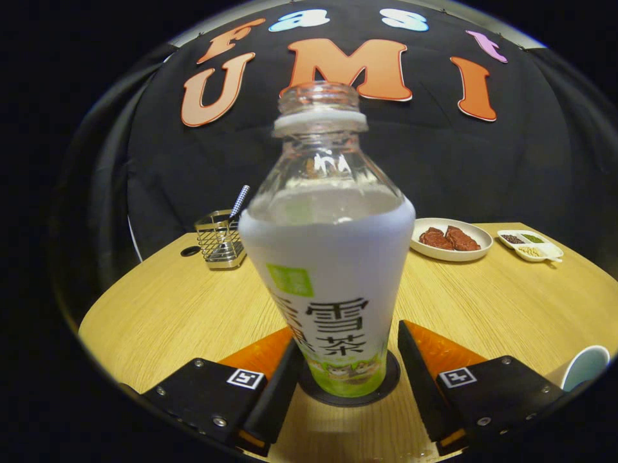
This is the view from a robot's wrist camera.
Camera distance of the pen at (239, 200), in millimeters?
420mm.
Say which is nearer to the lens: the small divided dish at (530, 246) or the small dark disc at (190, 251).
The small divided dish.
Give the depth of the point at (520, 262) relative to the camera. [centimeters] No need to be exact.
23cm.
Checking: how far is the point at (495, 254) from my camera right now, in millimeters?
272mm.
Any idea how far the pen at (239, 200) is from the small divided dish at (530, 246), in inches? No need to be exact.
25in.
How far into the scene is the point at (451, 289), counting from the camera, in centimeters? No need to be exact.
22cm.
